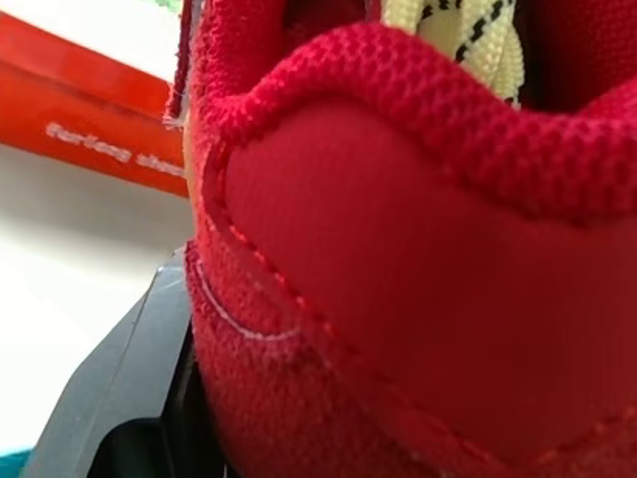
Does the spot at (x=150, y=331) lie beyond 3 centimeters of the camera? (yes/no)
Yes.
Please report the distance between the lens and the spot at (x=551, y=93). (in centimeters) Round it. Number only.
7
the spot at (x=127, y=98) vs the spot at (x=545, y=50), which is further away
spot at (x=127, y=98)
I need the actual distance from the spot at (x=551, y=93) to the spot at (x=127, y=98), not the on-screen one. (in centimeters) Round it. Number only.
38
